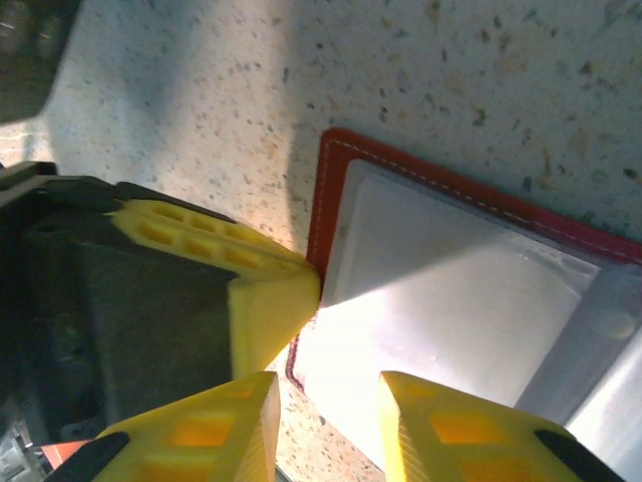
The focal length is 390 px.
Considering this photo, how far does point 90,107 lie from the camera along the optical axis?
0.210 metres

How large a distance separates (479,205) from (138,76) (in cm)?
15.4

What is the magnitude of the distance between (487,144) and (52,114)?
27.5 cm

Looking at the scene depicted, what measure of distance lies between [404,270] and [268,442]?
54 mm

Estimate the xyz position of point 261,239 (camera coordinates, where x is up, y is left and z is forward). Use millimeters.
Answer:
(2, 20, 131)

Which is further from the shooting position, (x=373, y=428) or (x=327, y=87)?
(x=373, y=428)

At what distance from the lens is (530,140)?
79 millimetres

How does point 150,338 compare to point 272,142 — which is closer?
point 150,338

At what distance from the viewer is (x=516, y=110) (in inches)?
3.12

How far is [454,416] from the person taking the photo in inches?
2.75

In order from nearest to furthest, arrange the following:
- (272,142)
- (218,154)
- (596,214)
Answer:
(596,214), (272,142), (218,154)

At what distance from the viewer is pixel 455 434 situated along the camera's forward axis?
0.070 meters

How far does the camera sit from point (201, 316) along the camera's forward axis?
0.096 metres

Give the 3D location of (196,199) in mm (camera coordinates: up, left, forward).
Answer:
(20, 55, 170)

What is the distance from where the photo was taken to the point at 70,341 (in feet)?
0.310

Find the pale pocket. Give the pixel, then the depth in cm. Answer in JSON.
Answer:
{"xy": [451, 291], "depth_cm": 9.8}

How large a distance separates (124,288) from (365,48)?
81mm

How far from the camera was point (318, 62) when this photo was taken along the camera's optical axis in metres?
0.106
